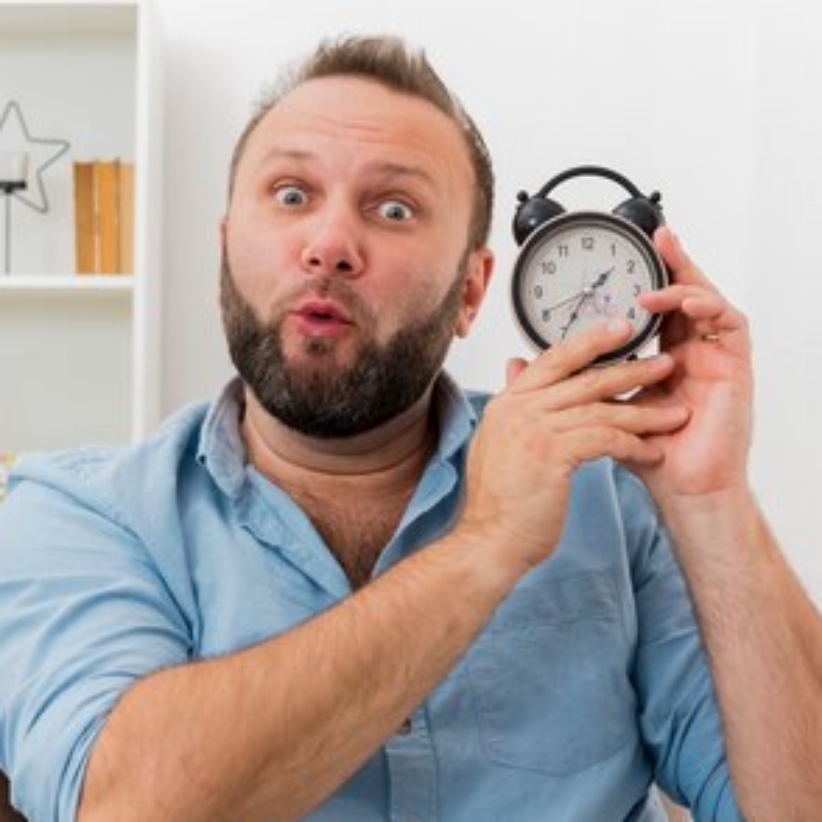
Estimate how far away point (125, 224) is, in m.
3.309
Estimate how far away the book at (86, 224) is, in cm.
331.4
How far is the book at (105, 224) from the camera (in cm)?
330.3
